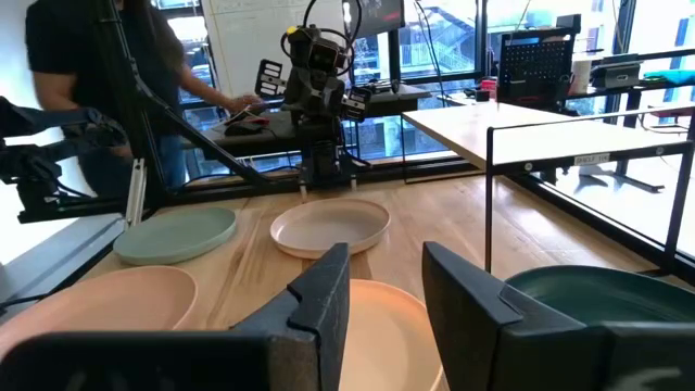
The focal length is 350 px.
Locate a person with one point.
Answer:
(98, 65)

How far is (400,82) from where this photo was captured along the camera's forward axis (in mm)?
1319

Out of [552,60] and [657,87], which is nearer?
[552,60]

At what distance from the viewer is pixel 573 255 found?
43.1 cm

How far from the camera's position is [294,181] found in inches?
29.81

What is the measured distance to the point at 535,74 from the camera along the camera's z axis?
2238 millimetres

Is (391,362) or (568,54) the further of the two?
(568,54)

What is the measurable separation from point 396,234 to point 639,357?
499 millimetres

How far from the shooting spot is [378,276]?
431 millimetres

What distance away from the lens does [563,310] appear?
333mm

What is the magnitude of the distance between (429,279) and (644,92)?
3.424 metres

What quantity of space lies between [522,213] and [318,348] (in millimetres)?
570

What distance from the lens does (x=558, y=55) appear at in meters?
2.205

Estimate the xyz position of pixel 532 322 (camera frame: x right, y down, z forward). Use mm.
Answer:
(31, 22, 60)

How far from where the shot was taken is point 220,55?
1831mm

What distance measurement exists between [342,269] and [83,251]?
0.656 m

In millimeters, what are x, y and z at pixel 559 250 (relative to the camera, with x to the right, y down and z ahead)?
(261, 68, 445)

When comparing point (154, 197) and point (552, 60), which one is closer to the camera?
point (154, 197)
